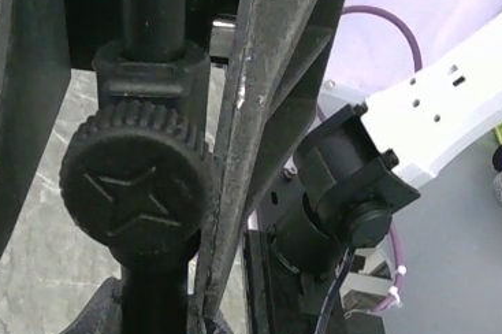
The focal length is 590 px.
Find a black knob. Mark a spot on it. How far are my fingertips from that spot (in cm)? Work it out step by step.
Where the fingertips would meet: at (163, 295), depth ≈ 14.9 cm
Black knob: at (136, 188), depth ≈ 9.3 cm
Ahead = object depth − fingertip depth = 9.3 − 14.9 = -5.6 cm
Right of the fingertips ≈ -0.2 cm
Down from the fingertips ≈ -2.3 cm
Straight-line distance = √(ahead² + right² + down²) = √((-5.6)² + (-0.2)² + (-2.3)²) = 6.1 cm
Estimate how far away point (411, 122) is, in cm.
40.1
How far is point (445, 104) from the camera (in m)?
0.389
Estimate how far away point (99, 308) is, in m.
0.121
